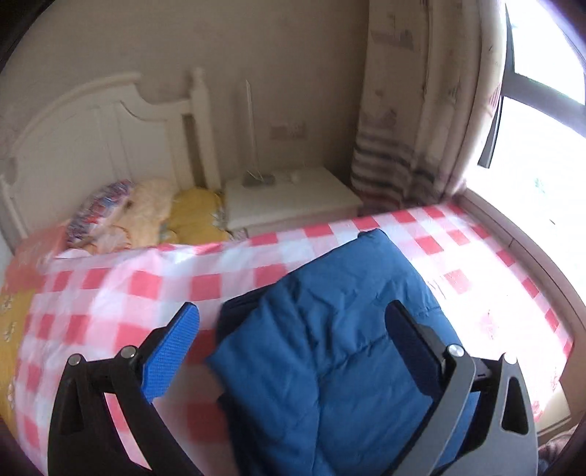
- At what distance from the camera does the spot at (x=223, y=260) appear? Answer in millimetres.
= 398
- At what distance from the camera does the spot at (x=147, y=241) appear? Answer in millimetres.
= 663
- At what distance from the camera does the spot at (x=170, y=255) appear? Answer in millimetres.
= 396
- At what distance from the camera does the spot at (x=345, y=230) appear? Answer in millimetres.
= 459
